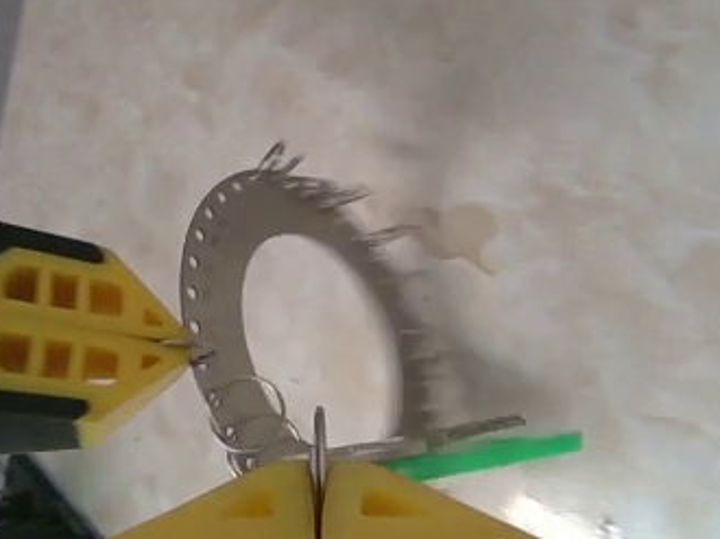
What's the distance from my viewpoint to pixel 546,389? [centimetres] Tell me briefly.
The camera is 33.8 centimeters from pixel 546,389.
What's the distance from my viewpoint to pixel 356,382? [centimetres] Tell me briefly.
The camera is 41.2 centimeters from pixel 356,382.
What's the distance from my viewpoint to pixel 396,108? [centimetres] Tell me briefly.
The camera is 39.4 centimeters from pixel 396,108.
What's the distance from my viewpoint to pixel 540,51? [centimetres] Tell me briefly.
The camera is 33.8 centimeters from pixel 540,51.
